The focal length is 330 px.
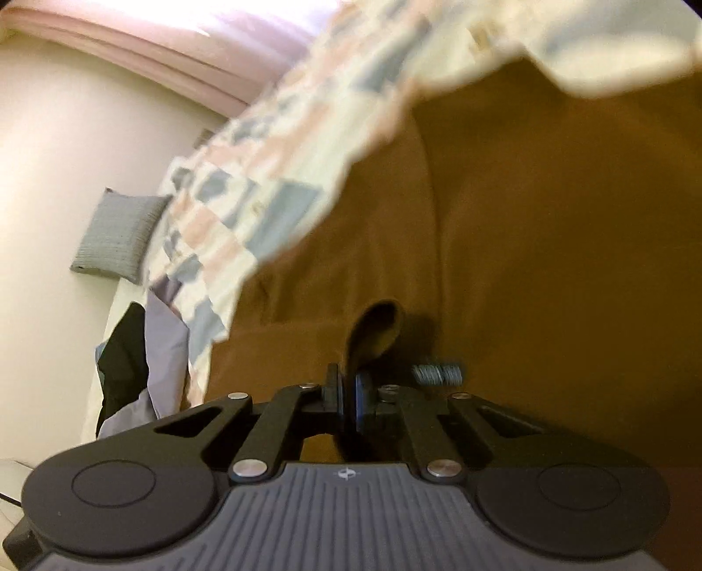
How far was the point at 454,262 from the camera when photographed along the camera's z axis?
0.162 metres

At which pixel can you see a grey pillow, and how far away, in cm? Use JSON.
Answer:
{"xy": [119, 235], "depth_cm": 110.4}

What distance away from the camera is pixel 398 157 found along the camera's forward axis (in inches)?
8.85

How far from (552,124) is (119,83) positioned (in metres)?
2.205

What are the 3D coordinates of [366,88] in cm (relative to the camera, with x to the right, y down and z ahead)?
(1.8, -23.4, 30.8)

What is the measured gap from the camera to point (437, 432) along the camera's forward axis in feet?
0.230

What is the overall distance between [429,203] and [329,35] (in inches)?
30.29

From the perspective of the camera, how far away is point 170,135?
1486 millimetres

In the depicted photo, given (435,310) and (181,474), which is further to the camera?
(435,310)

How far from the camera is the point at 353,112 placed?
1.027 ft

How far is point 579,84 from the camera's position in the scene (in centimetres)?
11.9

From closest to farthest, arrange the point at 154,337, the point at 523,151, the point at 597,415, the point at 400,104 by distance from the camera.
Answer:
the point at 597,415, the point at 523,151, the point at 400,104, the point at 154,337

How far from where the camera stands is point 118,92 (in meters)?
1.250

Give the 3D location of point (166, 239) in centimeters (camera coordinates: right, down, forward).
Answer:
(-64.7, -21.4, 101.3)

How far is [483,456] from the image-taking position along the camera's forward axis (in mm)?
63

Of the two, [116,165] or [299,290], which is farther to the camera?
[116,165]

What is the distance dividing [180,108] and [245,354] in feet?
6.435

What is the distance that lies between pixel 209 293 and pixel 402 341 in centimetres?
50.7
